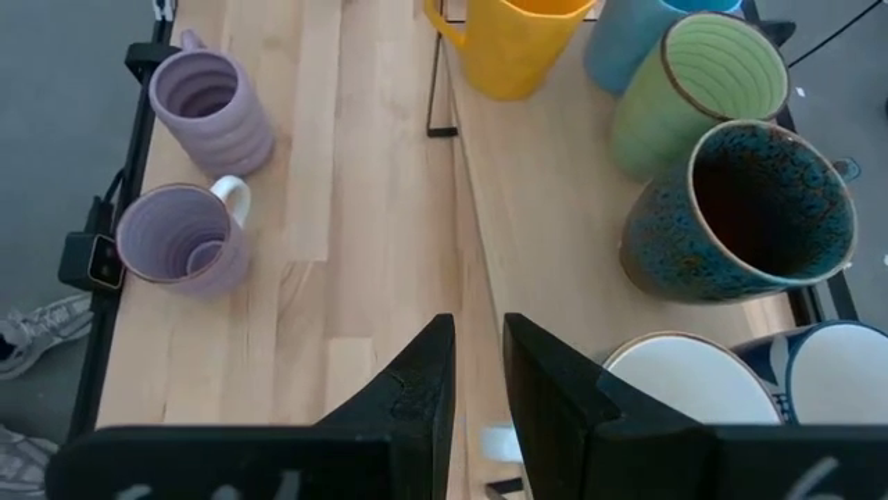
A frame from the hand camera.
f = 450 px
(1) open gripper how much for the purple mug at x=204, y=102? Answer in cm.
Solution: around 8.4cm
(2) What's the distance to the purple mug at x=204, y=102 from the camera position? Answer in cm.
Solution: around 44.6cm
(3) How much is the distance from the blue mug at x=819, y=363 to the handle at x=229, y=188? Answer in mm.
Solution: around 427mm
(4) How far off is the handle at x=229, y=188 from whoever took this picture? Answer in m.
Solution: around 0.392m
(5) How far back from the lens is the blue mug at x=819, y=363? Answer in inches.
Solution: around 8.8in
